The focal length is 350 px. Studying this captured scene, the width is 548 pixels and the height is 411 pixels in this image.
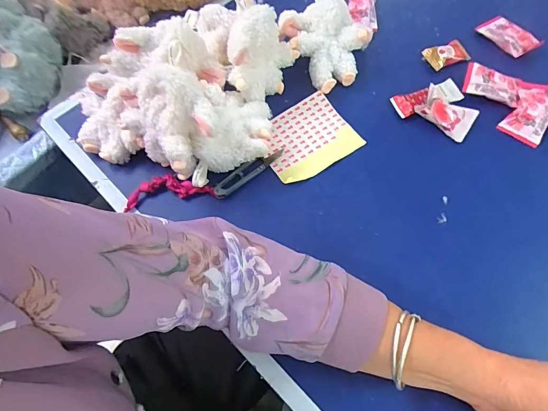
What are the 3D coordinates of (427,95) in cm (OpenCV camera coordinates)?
(20.0, -14.3, 46.1)

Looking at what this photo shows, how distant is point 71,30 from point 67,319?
1.551ft

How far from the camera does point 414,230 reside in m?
0.417

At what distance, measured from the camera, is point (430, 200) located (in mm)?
425

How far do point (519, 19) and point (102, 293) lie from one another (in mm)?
671

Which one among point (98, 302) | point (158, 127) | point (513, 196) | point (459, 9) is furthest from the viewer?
point (459, 9)

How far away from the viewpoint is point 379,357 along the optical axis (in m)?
0.312

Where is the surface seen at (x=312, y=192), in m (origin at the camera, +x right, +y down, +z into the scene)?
(0.048, -0.016, 0.437)

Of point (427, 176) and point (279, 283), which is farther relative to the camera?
point (427, 176)

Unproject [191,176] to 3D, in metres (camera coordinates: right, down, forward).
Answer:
(-0.101, -0.036, 0.435)

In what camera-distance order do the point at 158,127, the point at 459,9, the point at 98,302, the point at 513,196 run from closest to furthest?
the point at 98,302
the point at 158,127
the point at 513,196
the point at 459,9

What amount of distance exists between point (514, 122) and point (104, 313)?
19.93 inches

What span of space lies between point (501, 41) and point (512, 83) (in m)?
0.089

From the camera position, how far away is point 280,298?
31.2 centimetres

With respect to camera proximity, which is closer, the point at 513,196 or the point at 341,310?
the point at 341,310

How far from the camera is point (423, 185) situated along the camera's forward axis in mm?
432

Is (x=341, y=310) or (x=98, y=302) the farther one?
(x=341, y=310)

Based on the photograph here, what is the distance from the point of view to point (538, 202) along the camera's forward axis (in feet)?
1.408

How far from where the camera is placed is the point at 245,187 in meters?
0.439

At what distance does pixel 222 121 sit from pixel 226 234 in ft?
0.510

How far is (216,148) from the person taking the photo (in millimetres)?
408

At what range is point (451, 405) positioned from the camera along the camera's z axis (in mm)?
325

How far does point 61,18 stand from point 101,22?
0.191 ft
